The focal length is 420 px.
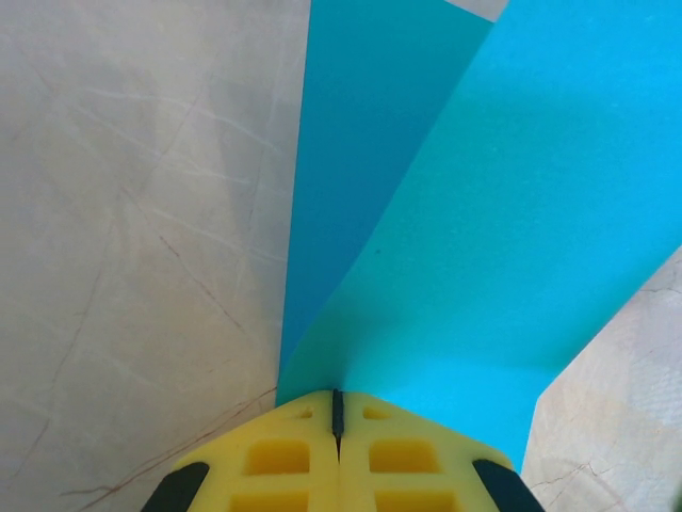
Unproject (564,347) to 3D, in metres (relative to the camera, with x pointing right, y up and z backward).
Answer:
(0.077, -0.030, -0.140)

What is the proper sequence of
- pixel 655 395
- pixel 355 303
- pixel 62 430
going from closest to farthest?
pixel 62 430, pixel 355 303, pixel 655 395

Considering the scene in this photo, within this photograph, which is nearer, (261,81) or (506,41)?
(261,81)

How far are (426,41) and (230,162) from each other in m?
0.046

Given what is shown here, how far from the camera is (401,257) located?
0.297 feet

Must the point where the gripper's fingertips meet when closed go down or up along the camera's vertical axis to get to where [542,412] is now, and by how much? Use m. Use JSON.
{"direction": "down", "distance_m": 0.021}

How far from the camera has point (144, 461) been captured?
0.073 metres

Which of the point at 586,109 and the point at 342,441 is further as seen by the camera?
the point at 586,109

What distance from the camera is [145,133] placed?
6.2cm

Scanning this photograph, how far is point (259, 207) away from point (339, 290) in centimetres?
2.4

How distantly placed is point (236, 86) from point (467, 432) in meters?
0.111

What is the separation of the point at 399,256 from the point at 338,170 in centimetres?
2.4

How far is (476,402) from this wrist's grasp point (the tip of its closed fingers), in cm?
5.0

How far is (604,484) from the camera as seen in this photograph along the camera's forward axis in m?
0.203

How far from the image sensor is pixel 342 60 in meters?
0.074

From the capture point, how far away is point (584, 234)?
12.4 cm

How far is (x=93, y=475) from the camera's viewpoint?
0.226 ft

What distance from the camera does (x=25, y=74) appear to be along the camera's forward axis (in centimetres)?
5.3

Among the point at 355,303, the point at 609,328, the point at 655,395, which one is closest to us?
the point at 355,303

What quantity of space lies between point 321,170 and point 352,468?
0.164ft

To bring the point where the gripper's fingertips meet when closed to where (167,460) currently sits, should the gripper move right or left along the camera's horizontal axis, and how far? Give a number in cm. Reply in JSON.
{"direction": "left", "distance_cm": 3.1}

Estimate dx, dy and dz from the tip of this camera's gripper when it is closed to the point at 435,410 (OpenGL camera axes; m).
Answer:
(0.026, -0.006, -0.018)

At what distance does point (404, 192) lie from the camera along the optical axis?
0.087 meters

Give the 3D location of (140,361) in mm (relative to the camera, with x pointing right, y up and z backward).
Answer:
(-32, -17, -69)

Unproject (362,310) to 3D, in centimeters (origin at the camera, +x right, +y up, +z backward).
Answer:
(0.6, -1.1, -8.8)

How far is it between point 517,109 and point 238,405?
0.089m
